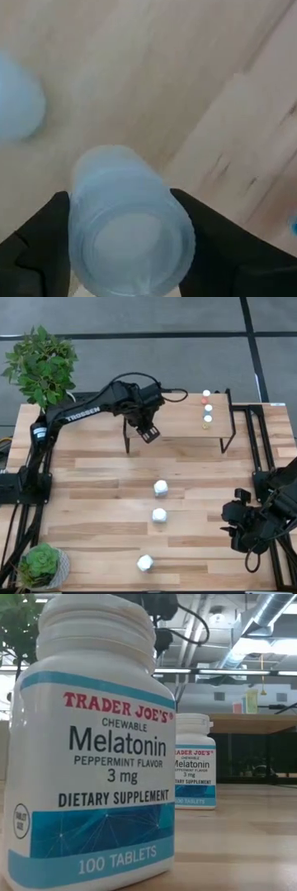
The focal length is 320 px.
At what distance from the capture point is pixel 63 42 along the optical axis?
0.282 meters

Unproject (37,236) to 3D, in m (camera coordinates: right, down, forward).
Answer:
(-0.025, 0.020, 0.069)

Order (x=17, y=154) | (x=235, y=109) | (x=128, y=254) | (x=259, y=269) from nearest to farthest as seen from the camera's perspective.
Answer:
(x=259, y=269), (x=128, y=254), (x=17, y=154), (x=235, y=109)

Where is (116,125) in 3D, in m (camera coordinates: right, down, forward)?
(-0.030, -0.021, 0.293)

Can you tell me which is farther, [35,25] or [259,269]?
[35,25]

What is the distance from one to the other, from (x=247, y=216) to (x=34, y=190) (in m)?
0.226

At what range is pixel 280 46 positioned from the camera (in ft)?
1.019

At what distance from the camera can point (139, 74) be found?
0.293 meters

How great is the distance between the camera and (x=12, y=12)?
0.273 metres

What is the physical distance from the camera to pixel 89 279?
0.082m

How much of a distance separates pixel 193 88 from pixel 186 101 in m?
0.013

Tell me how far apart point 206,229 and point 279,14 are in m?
0.285

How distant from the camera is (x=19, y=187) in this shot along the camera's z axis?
0.470 feet

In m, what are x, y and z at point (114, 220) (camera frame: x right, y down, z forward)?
(-0.009, 0.018, 0.081)

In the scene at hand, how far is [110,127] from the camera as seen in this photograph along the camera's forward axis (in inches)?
11.51

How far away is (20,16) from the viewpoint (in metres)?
0.274

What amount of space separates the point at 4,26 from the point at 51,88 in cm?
7.1

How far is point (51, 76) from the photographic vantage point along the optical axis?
0.282m

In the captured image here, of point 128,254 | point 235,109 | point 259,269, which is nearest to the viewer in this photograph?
point 259,269

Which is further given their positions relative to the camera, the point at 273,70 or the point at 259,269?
the point at 273,70

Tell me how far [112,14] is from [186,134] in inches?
4.99

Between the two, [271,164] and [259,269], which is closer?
[259,269]
